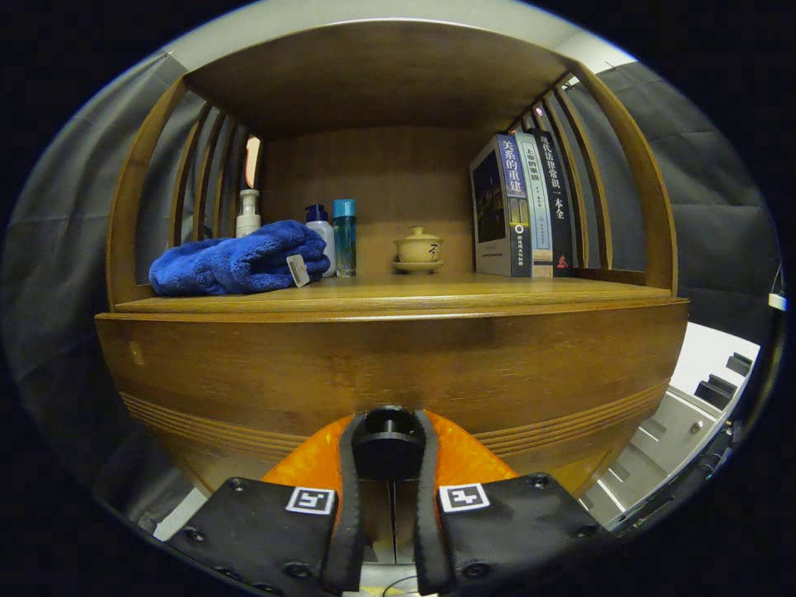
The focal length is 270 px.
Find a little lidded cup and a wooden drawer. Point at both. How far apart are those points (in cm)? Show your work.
Little lidded cup: at (419, 249), depth ~ 43.1 cm
Wooden drawer: at (391, 365), depth ~ 17.6 cm
Offset in the image plane ~ 16.2 cm
Depth offset = 43.1 - 17.6 = 25.5 cm
Total distance = sqrt(offset in the image plane**2 + depth offset**2) = sqrt(16.2**2 + 25.5**2) = 30.2 cm
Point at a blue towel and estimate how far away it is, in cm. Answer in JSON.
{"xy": [238, 264], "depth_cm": 19.4}
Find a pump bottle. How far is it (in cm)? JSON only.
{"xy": [247, 213], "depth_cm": 41.2}
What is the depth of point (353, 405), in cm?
17.9
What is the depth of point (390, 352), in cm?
17.4
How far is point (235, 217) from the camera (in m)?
0.409
